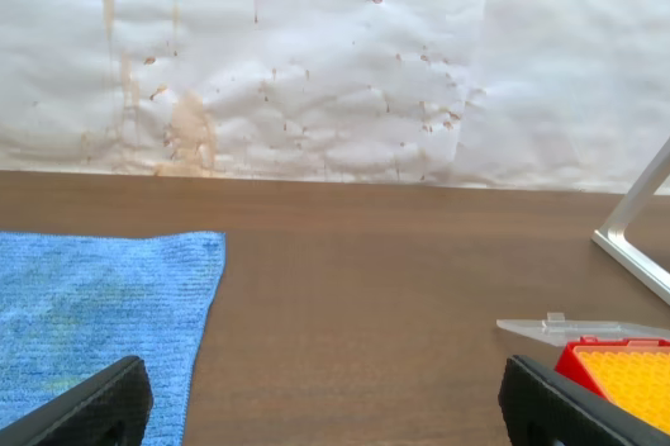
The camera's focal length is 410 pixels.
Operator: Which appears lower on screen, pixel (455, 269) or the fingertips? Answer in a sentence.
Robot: The fingertips are lower in the photo.
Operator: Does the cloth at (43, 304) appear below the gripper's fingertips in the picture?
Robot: No.
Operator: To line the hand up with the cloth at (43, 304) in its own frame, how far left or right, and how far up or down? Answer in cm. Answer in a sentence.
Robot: To center the cloth at (43, 304) on the tool axis, the gripper moves 24.5 cm left and 13.8 cm down.
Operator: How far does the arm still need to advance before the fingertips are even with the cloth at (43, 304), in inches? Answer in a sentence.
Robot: Along where the gripper points, the separation between its tips and the cloth at (43, 304) is 7.7 in.
